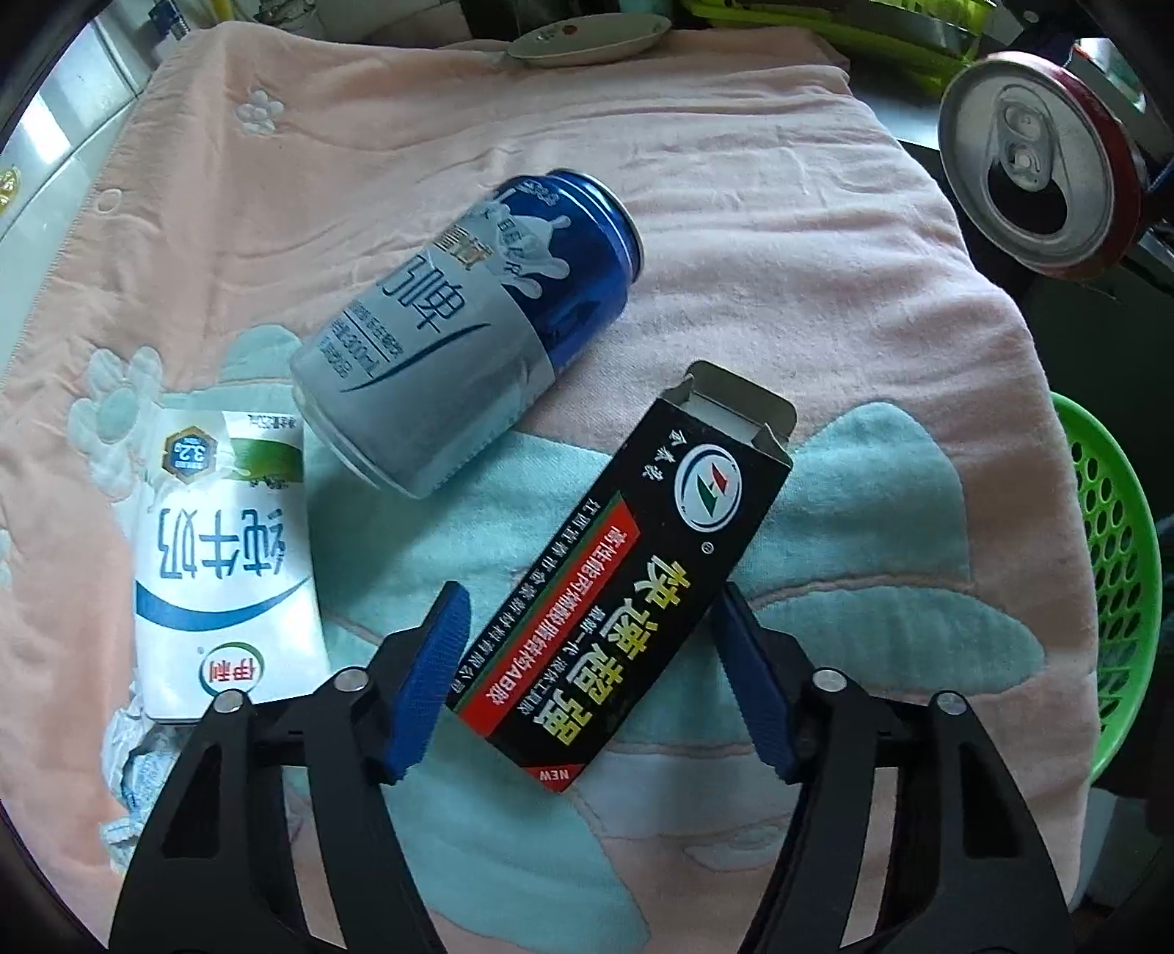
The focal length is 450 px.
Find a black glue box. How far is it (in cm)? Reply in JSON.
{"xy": [624, 579], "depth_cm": 10.9}
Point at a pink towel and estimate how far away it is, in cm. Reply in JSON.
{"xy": [439, 147], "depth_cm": 26.7}
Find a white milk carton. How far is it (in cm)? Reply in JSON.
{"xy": [227, 557], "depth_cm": 10.1}
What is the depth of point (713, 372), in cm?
13.7
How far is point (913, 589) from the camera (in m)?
0.109
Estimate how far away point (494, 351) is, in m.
0.115
